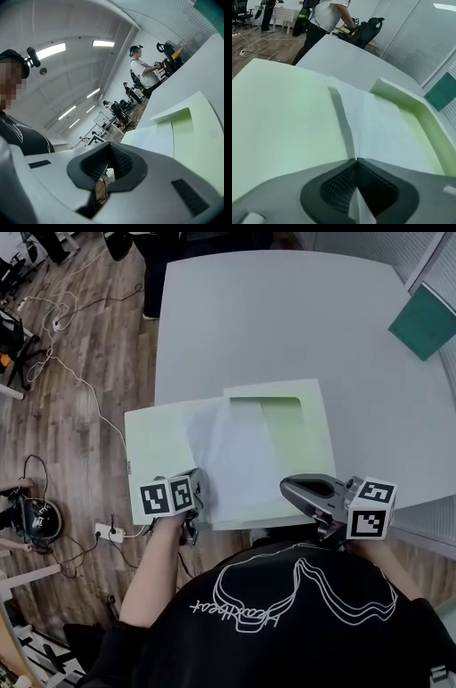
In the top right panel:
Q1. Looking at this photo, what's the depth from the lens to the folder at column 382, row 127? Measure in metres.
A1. 0.188 metres.

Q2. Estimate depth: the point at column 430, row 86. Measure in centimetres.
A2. 74.1 centimetres.

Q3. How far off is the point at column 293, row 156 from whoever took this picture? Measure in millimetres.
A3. 113 millimetres.

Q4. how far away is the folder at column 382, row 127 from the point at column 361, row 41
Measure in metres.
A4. 1.395 metres.

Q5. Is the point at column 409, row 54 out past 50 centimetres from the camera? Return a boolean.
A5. True

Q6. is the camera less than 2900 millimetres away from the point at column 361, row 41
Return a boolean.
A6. True

